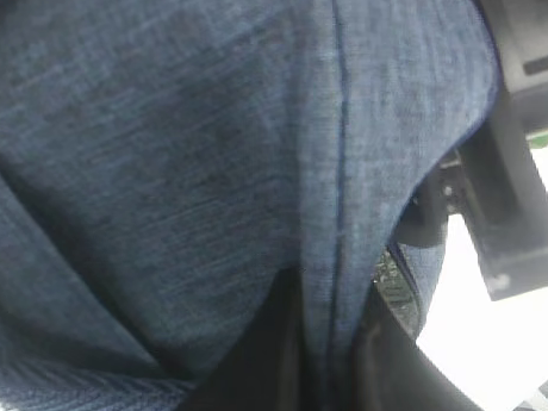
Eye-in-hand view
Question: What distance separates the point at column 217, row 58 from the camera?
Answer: Close to 10.4 centimeters.

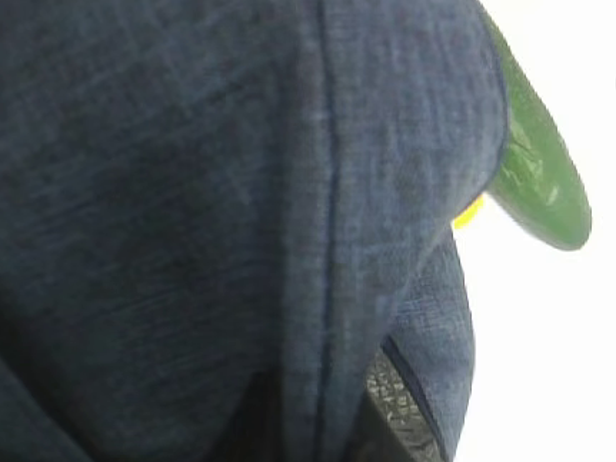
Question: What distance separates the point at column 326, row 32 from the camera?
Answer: Close to 9.7 centimeters.

